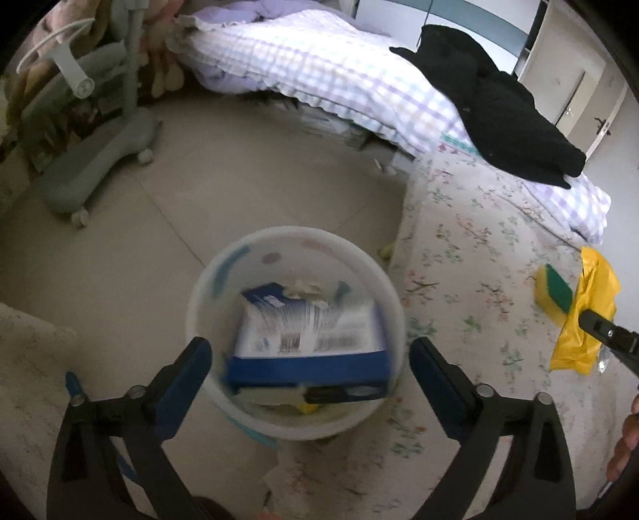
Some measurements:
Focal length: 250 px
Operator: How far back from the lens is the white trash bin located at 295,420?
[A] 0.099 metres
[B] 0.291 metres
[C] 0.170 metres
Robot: [C] 0.170 metres
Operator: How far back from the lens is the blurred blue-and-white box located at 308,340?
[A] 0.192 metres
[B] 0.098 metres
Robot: [A] 0.192 metres
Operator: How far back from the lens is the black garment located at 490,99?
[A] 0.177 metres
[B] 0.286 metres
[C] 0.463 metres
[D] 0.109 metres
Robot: [B] 0.286 metres
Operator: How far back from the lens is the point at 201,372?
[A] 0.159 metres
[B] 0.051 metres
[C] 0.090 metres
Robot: [C] 0.090 metres
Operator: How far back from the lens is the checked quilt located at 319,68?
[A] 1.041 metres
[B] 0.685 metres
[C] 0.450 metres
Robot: [C] 0.450 metres
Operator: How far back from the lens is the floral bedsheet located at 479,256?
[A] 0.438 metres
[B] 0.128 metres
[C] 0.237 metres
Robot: [C] 0.237 metres
